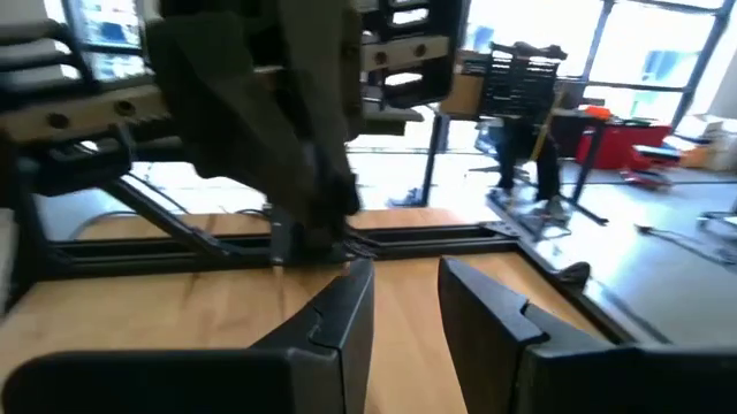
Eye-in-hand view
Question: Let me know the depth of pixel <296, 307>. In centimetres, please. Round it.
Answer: about 49 cm

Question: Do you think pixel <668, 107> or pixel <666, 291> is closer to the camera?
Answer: pixel <666, 291>

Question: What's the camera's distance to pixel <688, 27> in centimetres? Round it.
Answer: about 398 cm

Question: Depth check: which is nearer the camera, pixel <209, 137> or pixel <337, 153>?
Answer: pixel <337, 153>

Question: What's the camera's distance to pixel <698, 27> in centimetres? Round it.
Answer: about 399 cm

